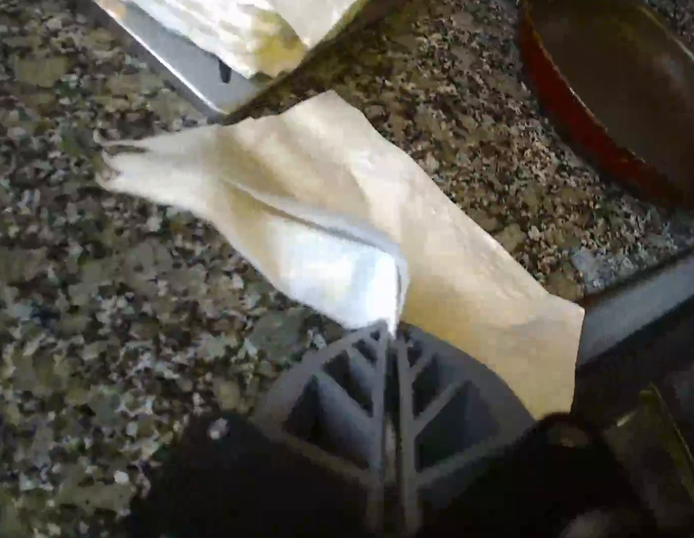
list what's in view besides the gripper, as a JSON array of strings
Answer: ["tan and white cloth or paper sheet", "speckled stone countertop", "round reddish pan or dish", "metal-edged tray or surface", "crumpled white and yellowish material"]
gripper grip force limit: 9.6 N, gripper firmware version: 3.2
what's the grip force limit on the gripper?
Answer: 9.6 N
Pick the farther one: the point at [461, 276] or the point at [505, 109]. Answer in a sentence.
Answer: For the point at [461, 276] versus the point at [505, 109], the deeper object is the point at [505, 109].
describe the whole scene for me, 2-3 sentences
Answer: A dark gripper is pinching a thin tan and white sheet, cloth or paper, over a speckled brown stone countertop. A round reddish pan or dish sits at the top right. At the top left there's a metal-edged tray or surface with crumpled white and yellowish material on it.
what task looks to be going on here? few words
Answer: picking up or folding a napkin-like sheet
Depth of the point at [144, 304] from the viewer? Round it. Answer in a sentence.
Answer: The z-distance from the camera to the point at [144, 304] is 7 inches.
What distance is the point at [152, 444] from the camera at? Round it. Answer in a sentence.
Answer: The range from the camera to the point at [152, 444] is 6 inches.
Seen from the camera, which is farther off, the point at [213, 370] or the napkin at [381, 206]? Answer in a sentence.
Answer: Seen from the camera, of the point at [213, 370] and the napkin at [381, 206] the further one is the napkin at [381, 206].
